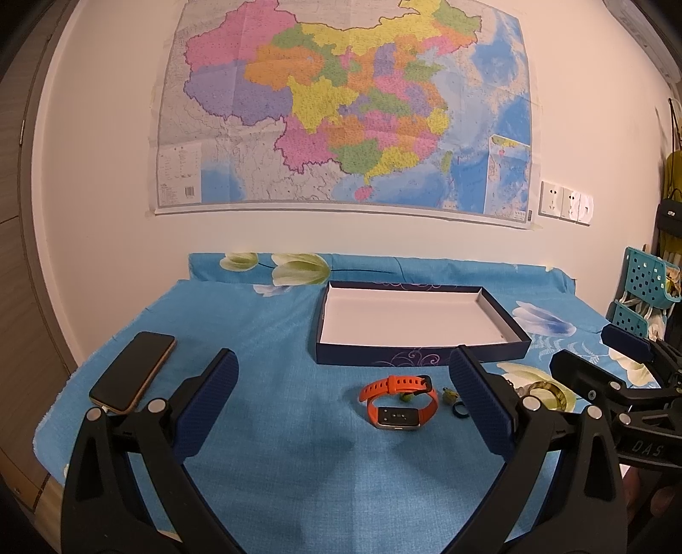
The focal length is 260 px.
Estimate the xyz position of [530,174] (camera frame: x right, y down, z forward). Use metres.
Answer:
(0.458, -0.245, 0.485)

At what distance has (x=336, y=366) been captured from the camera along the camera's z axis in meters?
0.300

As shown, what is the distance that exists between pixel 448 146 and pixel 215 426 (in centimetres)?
60.4

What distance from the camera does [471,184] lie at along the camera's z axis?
0.501m

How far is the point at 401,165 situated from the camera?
1.609 feet

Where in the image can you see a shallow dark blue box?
[420,356]

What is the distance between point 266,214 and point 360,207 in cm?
19.7

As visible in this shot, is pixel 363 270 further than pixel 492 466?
Yes

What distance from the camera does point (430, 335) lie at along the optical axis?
0.364 metres

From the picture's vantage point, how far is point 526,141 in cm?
45.6

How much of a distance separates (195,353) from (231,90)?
1.705 ft

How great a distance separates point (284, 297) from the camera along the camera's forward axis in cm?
45.5

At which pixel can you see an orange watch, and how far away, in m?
(398, 403), 0.248 m

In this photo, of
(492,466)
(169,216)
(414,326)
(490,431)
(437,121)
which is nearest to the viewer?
(490,431)

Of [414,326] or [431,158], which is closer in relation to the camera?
[414,326]

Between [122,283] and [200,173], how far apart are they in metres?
0.433

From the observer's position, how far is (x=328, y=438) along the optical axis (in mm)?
205

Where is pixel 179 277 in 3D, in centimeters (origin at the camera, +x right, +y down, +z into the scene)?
(-41.3, 0.6, 57.3)

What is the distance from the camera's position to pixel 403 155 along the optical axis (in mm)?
482

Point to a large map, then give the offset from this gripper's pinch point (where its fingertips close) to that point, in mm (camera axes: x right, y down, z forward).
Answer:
(345, 106), offset (5, -370, 314)

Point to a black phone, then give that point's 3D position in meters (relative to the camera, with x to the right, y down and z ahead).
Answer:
(133, 370), at (-0.256, 0.117, 0.228)
